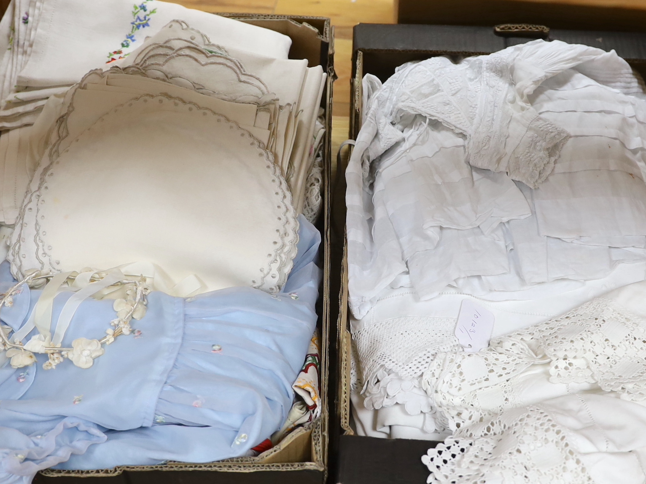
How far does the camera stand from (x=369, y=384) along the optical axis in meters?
0.84

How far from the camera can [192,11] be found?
117cm

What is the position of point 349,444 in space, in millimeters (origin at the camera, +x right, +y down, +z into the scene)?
(30, 228, 729)

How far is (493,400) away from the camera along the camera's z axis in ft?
2.52

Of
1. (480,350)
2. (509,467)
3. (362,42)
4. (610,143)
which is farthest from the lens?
(362,42)

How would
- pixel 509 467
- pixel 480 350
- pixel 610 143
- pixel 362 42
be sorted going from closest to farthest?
pixel 509 467 → pixel 480 350 → pixel 610 143 → pixel 362 42

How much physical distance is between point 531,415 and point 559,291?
0.81 ft

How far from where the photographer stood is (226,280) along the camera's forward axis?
0.87 meters

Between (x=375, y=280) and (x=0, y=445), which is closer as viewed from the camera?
(x=0, y=445)

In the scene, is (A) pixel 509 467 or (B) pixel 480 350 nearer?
(A) pixel 509 467

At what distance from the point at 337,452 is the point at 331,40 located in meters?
0.75

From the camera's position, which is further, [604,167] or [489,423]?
[604,167]

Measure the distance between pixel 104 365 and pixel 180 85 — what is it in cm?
47

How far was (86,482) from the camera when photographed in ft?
2.37

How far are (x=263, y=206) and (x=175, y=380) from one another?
0.87ft

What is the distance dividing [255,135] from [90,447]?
0.48 m

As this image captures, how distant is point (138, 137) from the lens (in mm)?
920

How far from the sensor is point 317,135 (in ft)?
3.66

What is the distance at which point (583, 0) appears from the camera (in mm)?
384

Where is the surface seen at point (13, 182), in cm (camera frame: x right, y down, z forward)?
(-46, -9, 98)

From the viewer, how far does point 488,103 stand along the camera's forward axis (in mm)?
1000

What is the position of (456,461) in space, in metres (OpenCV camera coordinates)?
(0.14, 0.24, 0.70)

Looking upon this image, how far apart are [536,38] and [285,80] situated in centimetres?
46
